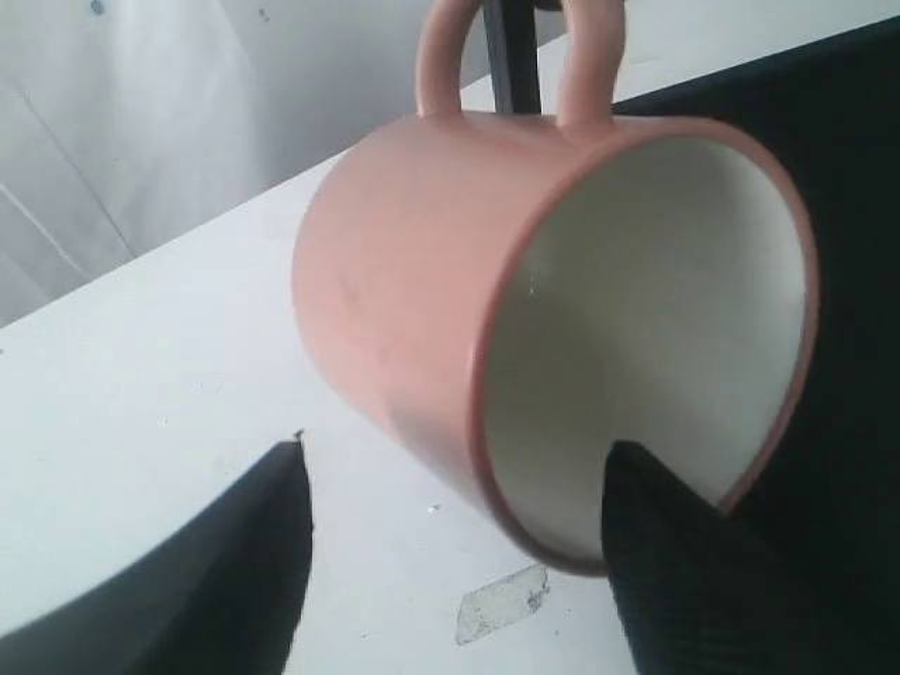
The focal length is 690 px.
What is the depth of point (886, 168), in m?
0.29
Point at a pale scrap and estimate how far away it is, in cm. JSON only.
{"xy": [501, 603], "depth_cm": 32.9}
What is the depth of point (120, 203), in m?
0.59
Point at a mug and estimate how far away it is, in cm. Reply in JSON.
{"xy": [409, 297], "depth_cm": 11.6}
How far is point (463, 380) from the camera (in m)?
0.10
